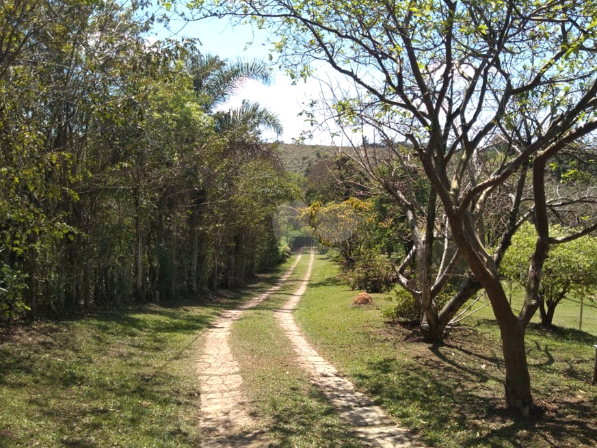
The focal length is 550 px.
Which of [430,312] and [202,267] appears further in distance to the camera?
[202,267]

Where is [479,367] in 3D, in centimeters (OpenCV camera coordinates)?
(302, 240, 902)

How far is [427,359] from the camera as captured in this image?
964 centimetres

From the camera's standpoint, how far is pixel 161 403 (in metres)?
6.78

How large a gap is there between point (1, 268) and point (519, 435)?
27.2ft

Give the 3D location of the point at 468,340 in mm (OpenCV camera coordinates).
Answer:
(3555, 2441, 11266)

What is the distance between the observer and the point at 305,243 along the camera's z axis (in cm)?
7222

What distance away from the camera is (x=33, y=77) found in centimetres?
844

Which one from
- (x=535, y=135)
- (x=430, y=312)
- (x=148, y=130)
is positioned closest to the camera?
(x=535, y=135)

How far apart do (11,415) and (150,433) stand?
1416 millimetres

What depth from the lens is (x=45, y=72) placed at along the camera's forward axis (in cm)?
910

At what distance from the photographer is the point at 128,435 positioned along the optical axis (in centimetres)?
557

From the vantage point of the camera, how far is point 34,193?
966 cm

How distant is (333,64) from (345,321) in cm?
855

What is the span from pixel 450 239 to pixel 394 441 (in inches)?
237

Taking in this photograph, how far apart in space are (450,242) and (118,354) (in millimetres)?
6672

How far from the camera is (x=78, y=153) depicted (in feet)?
37.5

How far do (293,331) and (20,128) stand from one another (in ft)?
25.6

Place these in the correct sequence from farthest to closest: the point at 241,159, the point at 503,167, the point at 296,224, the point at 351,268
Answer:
1. the point at 296,224
2. the point at 351,268
3. the point at 241,159
4. the point at 503,167

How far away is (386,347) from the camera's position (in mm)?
10539

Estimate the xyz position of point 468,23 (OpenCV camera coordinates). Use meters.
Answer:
(2.08, -2.46, 6.70)

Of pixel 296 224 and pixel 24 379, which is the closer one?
pixel 24 379

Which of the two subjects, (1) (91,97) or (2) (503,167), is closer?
(2) (503,167)
